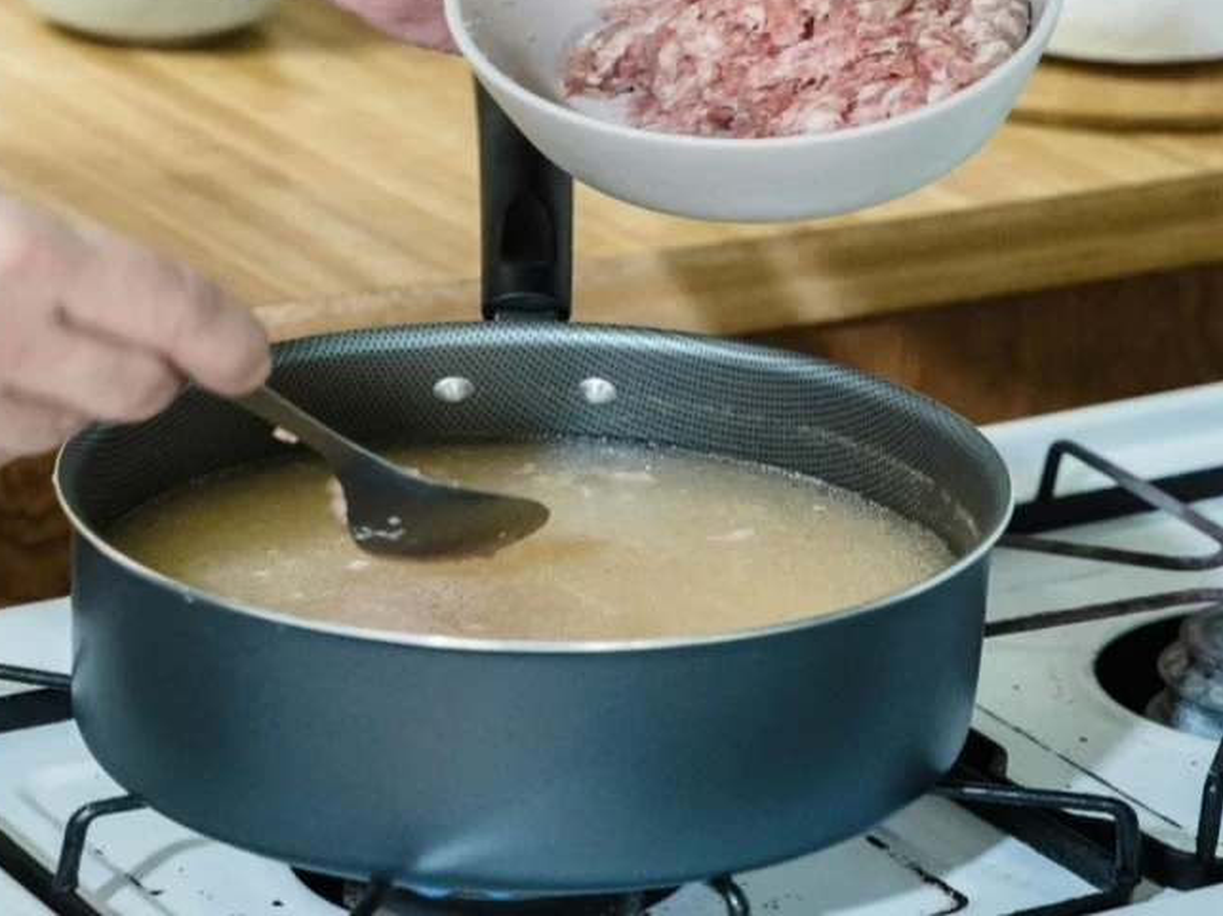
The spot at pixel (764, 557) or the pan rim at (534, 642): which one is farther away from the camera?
The spot at pixel (764, 557).

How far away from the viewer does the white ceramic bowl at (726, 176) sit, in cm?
105.9 cm.

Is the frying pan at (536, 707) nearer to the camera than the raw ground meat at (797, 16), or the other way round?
The frying pan.

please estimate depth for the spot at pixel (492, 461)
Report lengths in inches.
43.9 in.

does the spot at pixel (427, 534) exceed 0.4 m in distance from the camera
Yes.

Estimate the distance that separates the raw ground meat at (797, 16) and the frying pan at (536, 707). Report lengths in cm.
28.9 cm.

